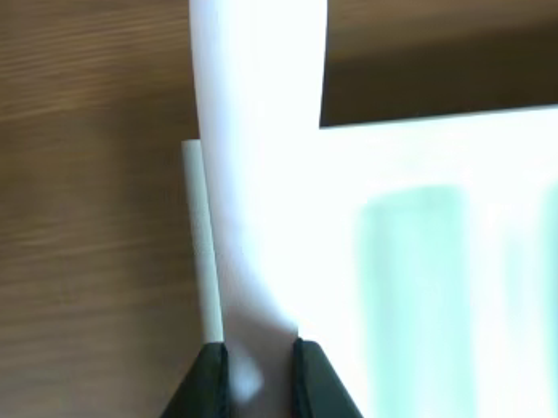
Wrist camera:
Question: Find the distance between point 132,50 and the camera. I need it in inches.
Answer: Somewhere near 8.5 inches.

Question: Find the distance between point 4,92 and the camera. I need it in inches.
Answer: Somewhere near 8.5 inches.

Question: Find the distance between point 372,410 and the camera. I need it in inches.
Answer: Somewhere near 9.3 inches.

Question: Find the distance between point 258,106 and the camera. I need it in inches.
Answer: Somewhere near 3.3 inches.

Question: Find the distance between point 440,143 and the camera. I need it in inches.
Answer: Somewhere near 7.2 inches.

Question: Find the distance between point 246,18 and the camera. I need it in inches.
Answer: Somewhere near 3.1 inches.

